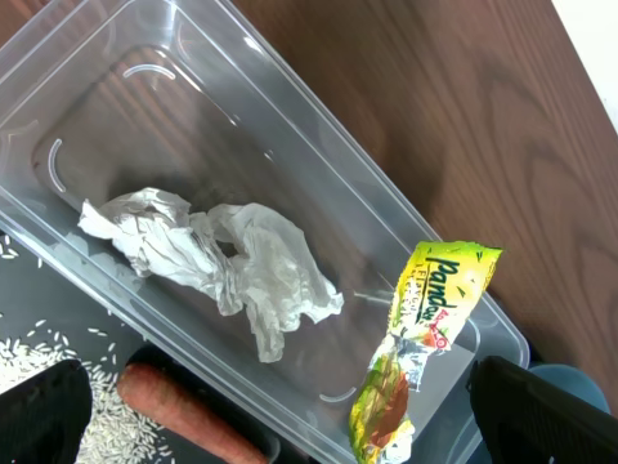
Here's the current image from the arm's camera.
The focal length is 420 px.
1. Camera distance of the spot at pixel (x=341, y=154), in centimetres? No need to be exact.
22
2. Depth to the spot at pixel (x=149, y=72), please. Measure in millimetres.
255
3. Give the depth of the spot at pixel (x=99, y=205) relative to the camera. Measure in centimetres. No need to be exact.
25
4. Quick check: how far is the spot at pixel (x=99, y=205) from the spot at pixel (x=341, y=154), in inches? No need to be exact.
6
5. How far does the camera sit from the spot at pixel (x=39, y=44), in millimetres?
153
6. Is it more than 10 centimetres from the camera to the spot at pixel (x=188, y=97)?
Yep.
